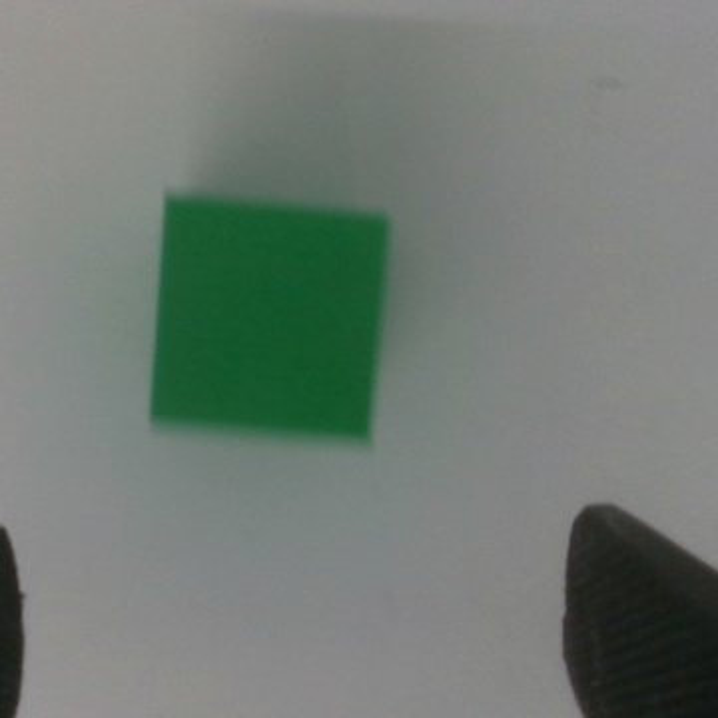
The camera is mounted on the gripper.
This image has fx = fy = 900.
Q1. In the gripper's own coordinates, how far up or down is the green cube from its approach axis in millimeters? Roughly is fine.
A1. Up by 11 millimeters

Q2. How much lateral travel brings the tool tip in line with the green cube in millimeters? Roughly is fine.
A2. Left by 4 millimeters

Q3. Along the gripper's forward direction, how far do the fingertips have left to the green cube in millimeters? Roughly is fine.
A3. Around 82 millimeters

